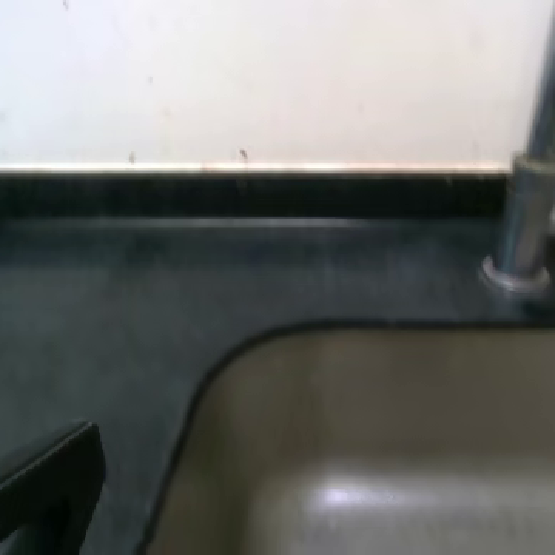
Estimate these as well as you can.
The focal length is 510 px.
Q: does the faucet at pixel column 546, row 213 fall within 50 cm of gripper tips
A: Yes
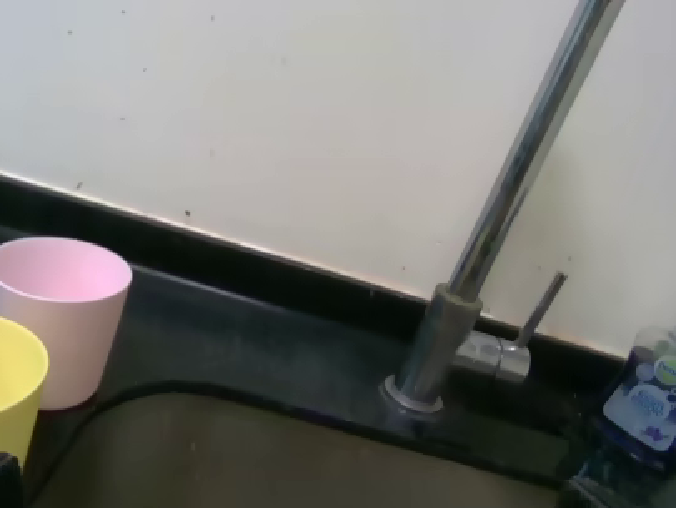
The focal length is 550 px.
Q: does the faucet at pixel column 450, row 343 fall within 45 cm of gripper tips
A: Yes
